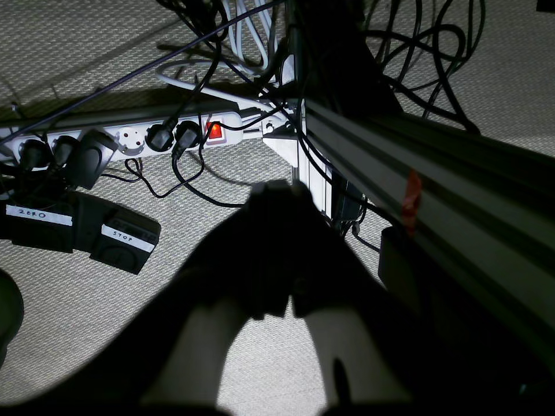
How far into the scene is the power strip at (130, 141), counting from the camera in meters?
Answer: Approx. 0.477 m.
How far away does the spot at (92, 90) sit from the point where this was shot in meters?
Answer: Approx. 0.489 m.
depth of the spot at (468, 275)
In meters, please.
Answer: Approx. 0.159 m.
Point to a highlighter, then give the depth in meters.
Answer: Can't see any highlighter.
